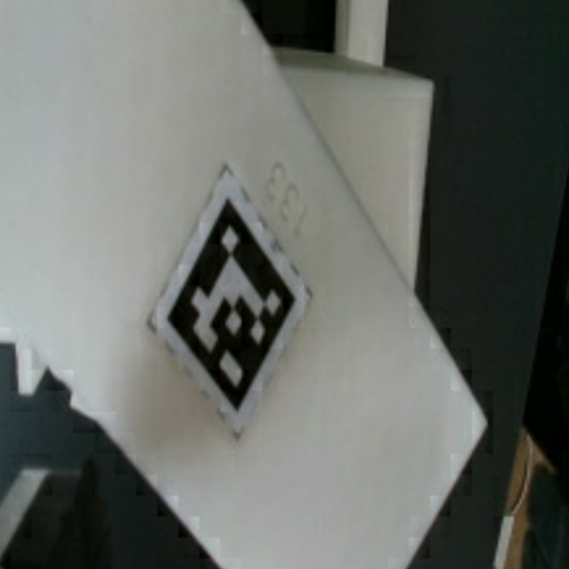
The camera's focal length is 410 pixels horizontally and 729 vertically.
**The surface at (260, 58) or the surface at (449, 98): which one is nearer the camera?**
the surface at (260, 58)

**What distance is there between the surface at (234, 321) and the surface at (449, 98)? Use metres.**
approximately 0.218 metres

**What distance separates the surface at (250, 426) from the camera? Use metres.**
approximately 0.092 metres

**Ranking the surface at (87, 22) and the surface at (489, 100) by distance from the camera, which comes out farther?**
the surface at (489, 100)

